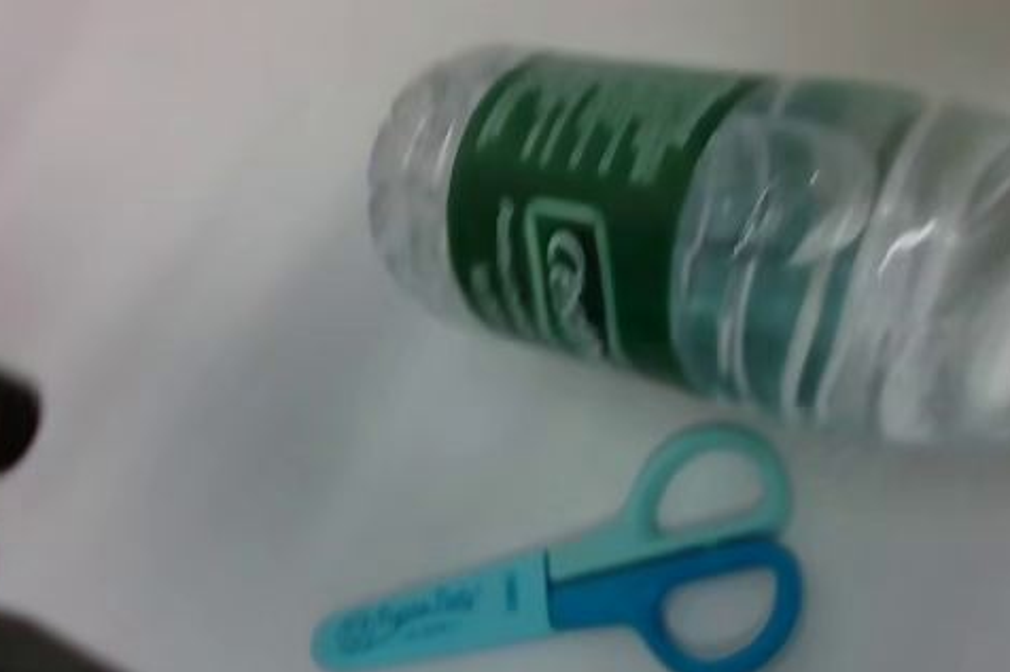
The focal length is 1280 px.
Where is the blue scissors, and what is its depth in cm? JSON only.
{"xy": [582, 594], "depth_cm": 26.4}
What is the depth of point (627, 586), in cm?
25.9
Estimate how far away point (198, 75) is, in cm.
39.5
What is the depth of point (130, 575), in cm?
34.9
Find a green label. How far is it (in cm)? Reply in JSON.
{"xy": [578, 213], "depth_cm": 22.4}
